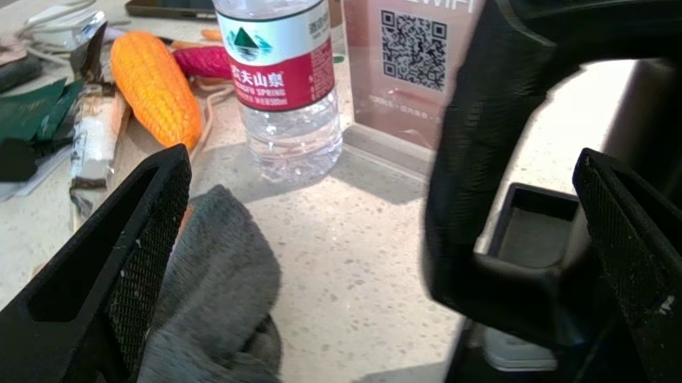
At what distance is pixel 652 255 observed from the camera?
3.61 inches

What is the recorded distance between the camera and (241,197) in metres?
0.34

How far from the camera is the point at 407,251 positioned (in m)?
0.30

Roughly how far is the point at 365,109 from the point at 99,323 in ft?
1.00

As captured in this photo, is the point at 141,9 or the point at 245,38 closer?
the point at 245,38

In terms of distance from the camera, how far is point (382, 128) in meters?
0.37

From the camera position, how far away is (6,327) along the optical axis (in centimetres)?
7.3

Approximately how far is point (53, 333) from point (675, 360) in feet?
0.32

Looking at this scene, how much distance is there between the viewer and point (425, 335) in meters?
0.26

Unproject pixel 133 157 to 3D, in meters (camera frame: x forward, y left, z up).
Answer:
(0.389, 0.154, 0.025)

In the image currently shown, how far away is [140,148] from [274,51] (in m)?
0.17

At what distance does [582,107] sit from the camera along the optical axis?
1.238ft

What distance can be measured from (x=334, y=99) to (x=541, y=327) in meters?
0.19

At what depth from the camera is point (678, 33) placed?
111 mm

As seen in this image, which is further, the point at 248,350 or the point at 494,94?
the point at 248,350

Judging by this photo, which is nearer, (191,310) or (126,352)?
(126,352)

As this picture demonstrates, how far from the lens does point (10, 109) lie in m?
0.42

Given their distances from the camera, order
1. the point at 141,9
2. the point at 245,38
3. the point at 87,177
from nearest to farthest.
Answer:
1. the point at 245,38
2. the point at 87,177
3. the point at 141,9

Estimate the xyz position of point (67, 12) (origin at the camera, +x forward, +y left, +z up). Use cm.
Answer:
(51.5, 27.1, 17.8)

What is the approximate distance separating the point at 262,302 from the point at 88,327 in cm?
16.0

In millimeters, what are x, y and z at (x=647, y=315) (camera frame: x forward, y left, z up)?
(95, -56, -23)

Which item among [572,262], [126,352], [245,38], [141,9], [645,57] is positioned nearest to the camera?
[126,352]

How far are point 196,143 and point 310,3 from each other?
0.15 metres
